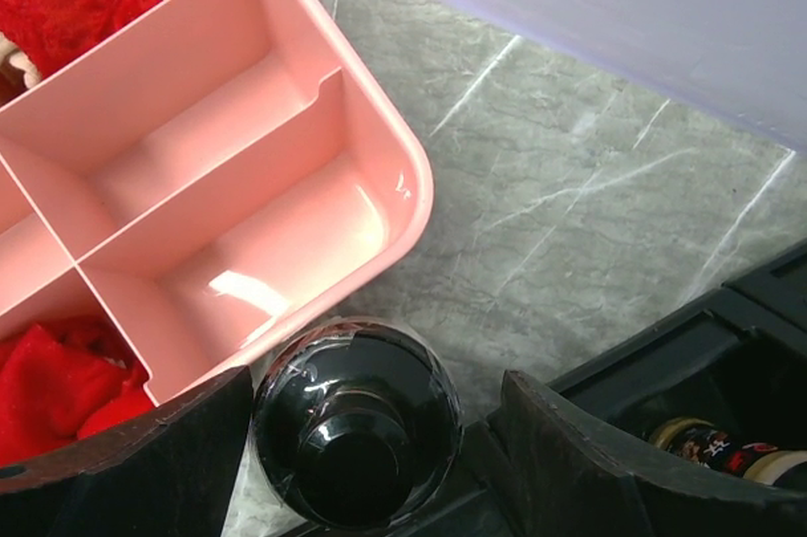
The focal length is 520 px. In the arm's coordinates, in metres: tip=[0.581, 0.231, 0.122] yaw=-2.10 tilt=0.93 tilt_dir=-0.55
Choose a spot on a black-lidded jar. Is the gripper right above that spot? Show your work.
Black-lidded jar: at (357, 424)
Going straight down, the gripper lands at: (373, 380)
Gap right in the picture ≈ -0.002 m
Gap up in the picture ≈ -0.006 m
Picture right, in the arm's axes = (cos(yaw), sin(yaw)) = (cos(-2.10), sin(-2.10)) = (-0.505, -0.863)
Picture up, in the arm's axes = (-sin(yaw), cos(yaw)) = (0.863, -0.505)
Move = gap right · picture right + gap up · picture up = -0.002 · (-0.505, -0.863) + (-0.006) · (0.863, -0.505) = (-0.004, 0.005) m
New position = tip + move = (0.581, 0.231) + (-0.004, 0.005) = (0.577, 0.236) m
Distance to move = √((-0.004)² + 0.005²) = 0.006 m
Lined up (within 0.02 m)? 0.006 < 0.02, so yes
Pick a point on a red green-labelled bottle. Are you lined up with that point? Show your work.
Red green-labelled bottle: at (690, 438)
Going straight down, the gripper lands at: (373, 380)
Gap right in the picture ≈ 0.138 m
Gap up in the picture ≈ -0.030 m
Picture right, in the arm's axes = (cos(yaw), sin(yaw)) = (cos(-2.10), sin(-2.10)) = (-0.505, -0.863)
Picture up, in the arm's axes = (-sin(yaw), cos(yaw)) = (0.863, -0.505)
Move = gap right · picture right + gap up · picture up = 0.138 · (-0.505, -0.863) + (-0.030) · (0.863, -0.505) = (-0.096, -0.104) m
New position = tip + move = (0.581, 0.231) + (-0.096, -0.104) = (0.485, 0.127) m
Distance to move = √((-0.096)² + (-0.104)²) = 0.142 m
Lined up (within 0.02 m)? 0.142 ≥ 0.02, so no
